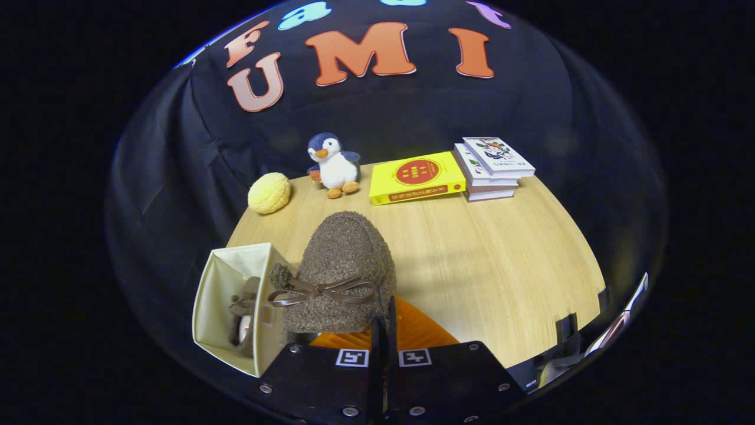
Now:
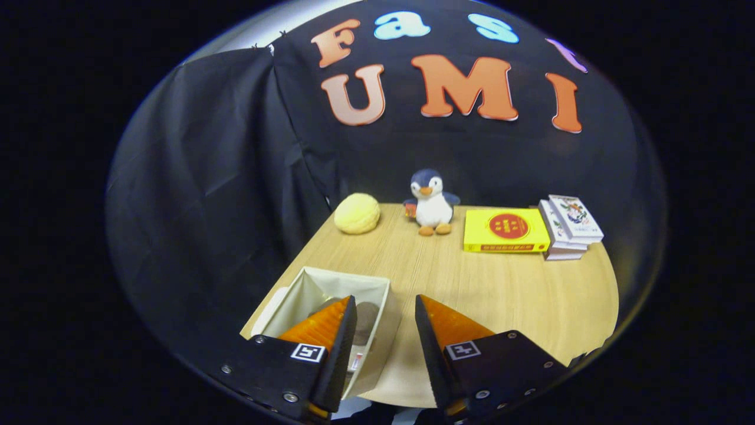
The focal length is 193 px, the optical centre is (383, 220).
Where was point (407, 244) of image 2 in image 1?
[318, 210]
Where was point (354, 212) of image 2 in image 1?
[262, 190]
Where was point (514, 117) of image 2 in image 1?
[412, 70]
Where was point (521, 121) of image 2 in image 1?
[420, 73]
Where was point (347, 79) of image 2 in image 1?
[249, 72]
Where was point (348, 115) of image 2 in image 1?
[252, 103]
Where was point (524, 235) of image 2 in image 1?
[434, 177]
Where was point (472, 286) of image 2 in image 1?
[386, 239]
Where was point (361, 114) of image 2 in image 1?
[263, 100]
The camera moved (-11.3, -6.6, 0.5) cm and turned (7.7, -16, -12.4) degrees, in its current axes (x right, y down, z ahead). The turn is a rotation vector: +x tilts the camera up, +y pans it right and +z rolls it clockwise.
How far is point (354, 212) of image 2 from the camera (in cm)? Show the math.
Same point in image 1: (262, 190)
Lens distortion: too large to triangulate
Depth ≈ 64.8 cm
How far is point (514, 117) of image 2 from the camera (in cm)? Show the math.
Same point in image 1: (412, 70)
Lens distortion: too large to triangulate
Depth ≈ 47.7 cm
